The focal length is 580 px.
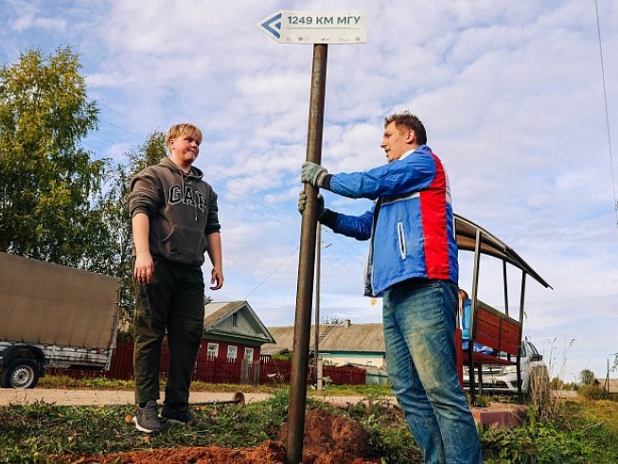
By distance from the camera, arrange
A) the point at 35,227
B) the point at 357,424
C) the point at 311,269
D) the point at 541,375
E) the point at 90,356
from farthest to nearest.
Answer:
the point at 35,227 → the point at 90,356 → the point at 541,375 → the point at 357,424 → the point at 311,269

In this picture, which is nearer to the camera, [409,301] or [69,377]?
[409,301]

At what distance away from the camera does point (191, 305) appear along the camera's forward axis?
4008mm

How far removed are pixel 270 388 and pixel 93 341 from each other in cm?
827

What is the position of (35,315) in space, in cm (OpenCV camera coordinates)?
(-535, 164, 1174)

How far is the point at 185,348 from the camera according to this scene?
156 inches

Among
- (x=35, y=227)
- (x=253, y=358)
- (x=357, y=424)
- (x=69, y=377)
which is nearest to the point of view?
(x=357, y=424)

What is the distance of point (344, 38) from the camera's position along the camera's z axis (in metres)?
3.58

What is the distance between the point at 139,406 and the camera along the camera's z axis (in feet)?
12.2

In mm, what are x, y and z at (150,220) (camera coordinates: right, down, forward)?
(-1048, -79, 3942)

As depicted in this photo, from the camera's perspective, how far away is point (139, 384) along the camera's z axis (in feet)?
12.3

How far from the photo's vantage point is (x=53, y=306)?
12157 millimetres

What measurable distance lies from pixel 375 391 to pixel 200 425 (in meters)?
12.3

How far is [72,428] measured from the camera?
11.8 ft

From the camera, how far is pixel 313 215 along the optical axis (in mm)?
3321

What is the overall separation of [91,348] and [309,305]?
10895 millimetres

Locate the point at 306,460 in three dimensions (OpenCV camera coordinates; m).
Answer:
(-0.01, 1.27, 3.22)

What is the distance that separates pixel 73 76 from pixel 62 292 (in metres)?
16.0

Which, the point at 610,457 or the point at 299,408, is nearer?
the point at 299,408

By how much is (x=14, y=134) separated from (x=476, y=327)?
23.2 meters

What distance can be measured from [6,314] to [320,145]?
32.4 feet

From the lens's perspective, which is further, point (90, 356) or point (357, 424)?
point (90, 356)

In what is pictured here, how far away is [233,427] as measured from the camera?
3.90m
